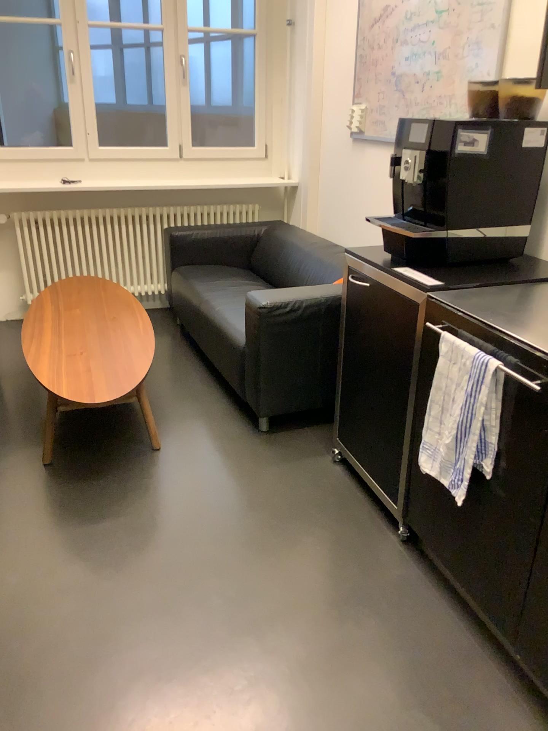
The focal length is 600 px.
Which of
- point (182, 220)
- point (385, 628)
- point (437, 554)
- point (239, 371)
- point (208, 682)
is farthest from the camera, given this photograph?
point (182, 220)

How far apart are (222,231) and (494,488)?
286cm

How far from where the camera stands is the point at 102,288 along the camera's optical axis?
3.45 metres

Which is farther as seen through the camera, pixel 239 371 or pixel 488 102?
pixel 239 371

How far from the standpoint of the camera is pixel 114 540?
2057 millimetres

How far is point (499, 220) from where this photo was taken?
76.9 inches

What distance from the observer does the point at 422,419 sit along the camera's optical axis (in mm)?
1738

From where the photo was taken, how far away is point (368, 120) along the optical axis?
311 centimetres

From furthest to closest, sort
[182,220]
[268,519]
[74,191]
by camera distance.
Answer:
[182,220] → [74,191] → [268,519]

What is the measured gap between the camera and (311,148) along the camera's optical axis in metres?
3.90

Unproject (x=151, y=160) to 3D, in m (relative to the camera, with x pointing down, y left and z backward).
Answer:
(-1.38, 0.85, -4.20)

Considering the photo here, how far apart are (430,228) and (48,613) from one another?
1653 mm

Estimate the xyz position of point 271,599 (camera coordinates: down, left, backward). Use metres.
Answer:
(0.73, 0.01, -1.82)

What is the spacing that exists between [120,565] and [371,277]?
4.14 ft

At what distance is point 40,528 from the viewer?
2107 mm

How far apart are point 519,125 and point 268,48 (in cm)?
270

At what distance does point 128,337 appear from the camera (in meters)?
2.73

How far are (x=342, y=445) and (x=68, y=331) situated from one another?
4.52 feet

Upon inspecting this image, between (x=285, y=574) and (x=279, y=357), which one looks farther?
(x=279, y=357)

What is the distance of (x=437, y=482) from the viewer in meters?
1.76

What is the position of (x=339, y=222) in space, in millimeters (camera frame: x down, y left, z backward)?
(-812, -403, -3627)

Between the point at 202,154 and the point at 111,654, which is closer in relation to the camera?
the point at 111,654

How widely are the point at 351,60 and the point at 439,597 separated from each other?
2730 mm
